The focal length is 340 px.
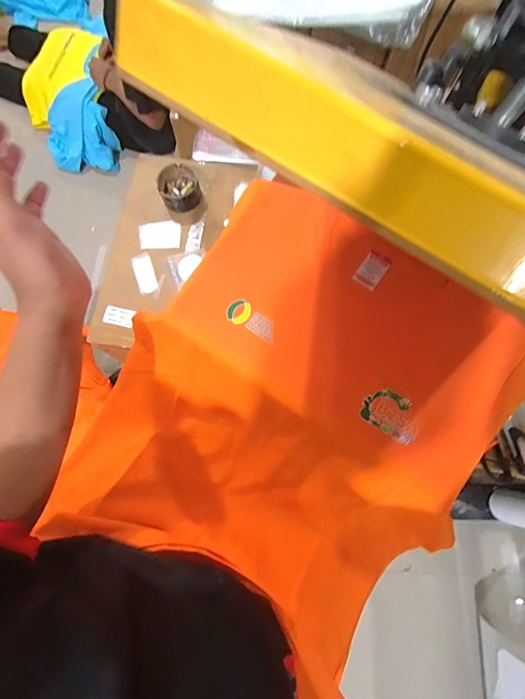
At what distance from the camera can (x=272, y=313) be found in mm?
408

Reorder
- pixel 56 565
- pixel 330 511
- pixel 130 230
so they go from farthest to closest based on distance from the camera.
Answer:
pixel 130 230 > pixel 330 511 > pixel 56 565

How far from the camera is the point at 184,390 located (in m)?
0.465

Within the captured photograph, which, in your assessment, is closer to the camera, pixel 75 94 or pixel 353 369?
pixel 353 369

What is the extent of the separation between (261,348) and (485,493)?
91.2 cm

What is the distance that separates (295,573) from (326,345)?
0.307 meters

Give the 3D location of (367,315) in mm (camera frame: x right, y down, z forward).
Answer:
(125, -40, 409)

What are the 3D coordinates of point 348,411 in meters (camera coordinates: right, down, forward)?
(0.096, 0.069, 0.379)

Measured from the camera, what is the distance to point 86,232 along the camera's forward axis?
1.252m

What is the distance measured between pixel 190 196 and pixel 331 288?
445mm

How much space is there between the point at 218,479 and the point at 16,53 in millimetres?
2066

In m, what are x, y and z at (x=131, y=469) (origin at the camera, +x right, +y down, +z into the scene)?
(-0.176, 0.161, 0.460)

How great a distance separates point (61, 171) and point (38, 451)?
1407 mm

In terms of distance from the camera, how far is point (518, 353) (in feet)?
1.289

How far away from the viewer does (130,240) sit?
2.279 feet

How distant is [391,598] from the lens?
1055mm

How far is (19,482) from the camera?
0.309m

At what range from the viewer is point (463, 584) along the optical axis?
3.383 feet

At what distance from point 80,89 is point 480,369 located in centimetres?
157.4

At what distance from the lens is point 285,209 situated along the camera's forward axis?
0.439 meters

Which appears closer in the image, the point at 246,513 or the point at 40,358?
the point at 40,358

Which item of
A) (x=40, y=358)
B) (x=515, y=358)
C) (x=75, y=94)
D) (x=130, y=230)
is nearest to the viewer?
(x=40, y=358)

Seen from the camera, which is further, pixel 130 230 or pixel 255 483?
pixel 130 230
